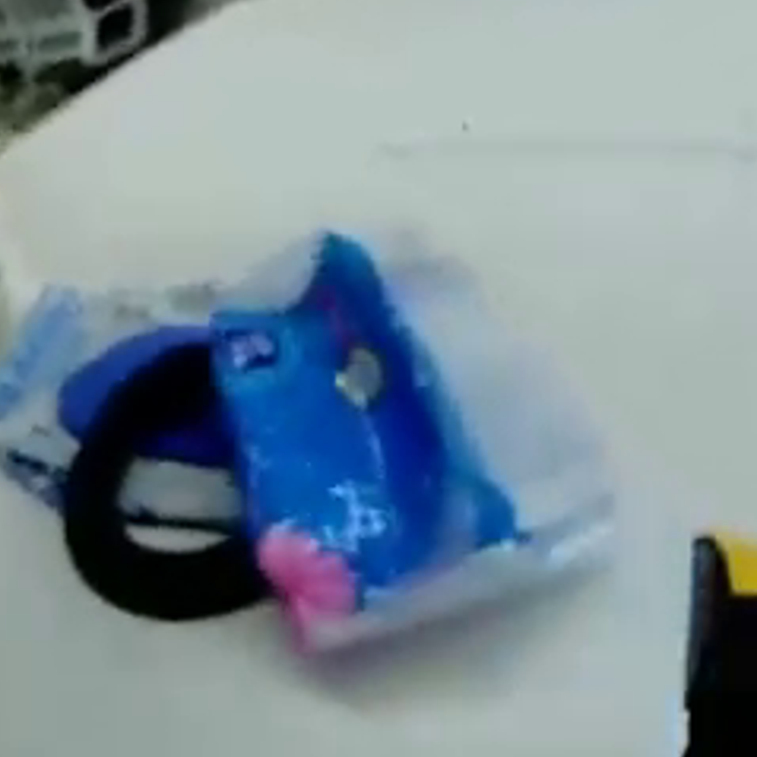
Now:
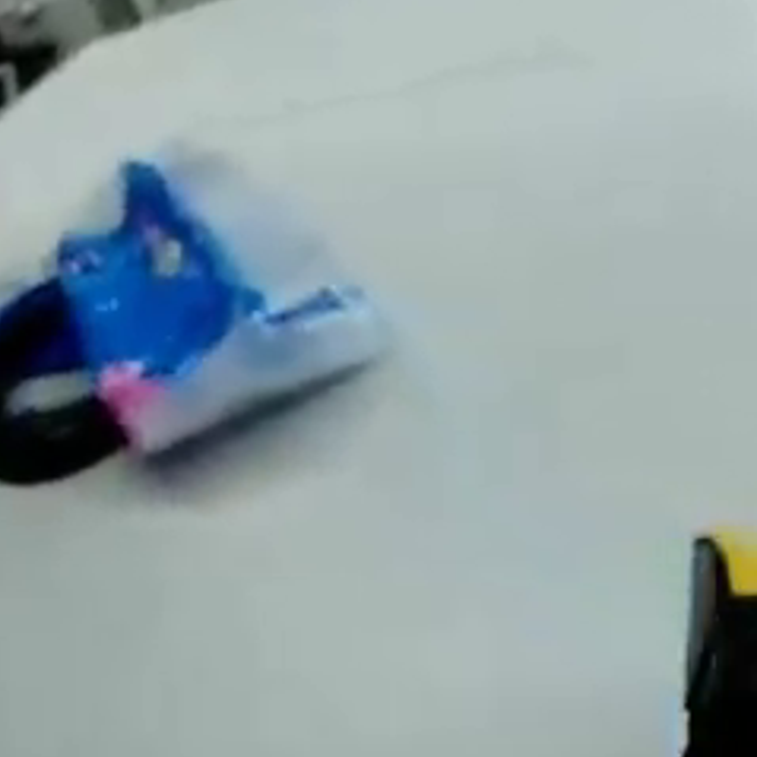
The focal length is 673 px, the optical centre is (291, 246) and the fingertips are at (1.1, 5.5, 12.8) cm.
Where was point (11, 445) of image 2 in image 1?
[114, 546]
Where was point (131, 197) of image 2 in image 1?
[321, 276]
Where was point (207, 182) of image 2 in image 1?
[426, 290]
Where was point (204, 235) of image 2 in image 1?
[425, 374]
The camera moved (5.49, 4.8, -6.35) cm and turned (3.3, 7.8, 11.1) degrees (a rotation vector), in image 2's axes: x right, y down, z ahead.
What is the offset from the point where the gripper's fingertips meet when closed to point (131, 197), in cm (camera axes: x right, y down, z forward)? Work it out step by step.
Same point in image 1: (321, 276)
Lens distortion: small
Corrected for the turn = (321, 276) rotated by (-3.3, -7.8, -11.1) degrees = (239, 317)
Parallax in y = 317 − 197 = 120 px
Pixels from centre = 317 − 246 = 71 px
Depth = (focal length × move down − pixels from centre × move ahead) ÷ parallax = (673 × 4.8 − 71 × (-6.35)) ÷ 120 = (3230.4 − (-450.85)) ÷ 120 = 3681.25 ÷ 120 = 30.7 cm
Right of the camera ≈ -7.5 cm
Down from the camera ≈ -2.3 cm
Offset = (right, down, depth) − fingertips = (-7.5, -2.3, 30.7) − (1.1, 5.5, 12.8) = (-8.6, -7.8, 17.9) cm
Is that point where the fingertips would close? no
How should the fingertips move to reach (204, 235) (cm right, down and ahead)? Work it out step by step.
Same point in image 1: (425, 374)
Lens distortion: small
Corrected for the turn = (425, 374) rotated by (-3.3, -7.8, -11.1) degrees = (359, 392)
Parallax in y = 392 − 235 = 157 px
Pixels from centre = 392 − 246 = 146 px
Depth = (focal length × move down − pixels from centre × move ahead) ÷ parallax = (673 × 4.8 − 146 × (-6.35)) ÷ 157 = (3230.4 − (-927.1)) ÷ 157 = 4157.5 ÷ 157 = 26.5 cm
Right of the camera = (x − centre x) × depth ÷ focal length = (204 − 291) × 26.5 ÷ 673 = -3.4 cm
Down from the camera = (y − centre y) × depth ÷ focal length = (235 − 246) × 26.5 ÷ 673 = -0.4 cm
Offset = (right, down, depth) − fingertips = (-3.4, -0.4, 26.5) − (1.1, 5.5, 12.8) = (-4.5, -5.9, 13.7) cm
Is that point where the fingertips would close? no
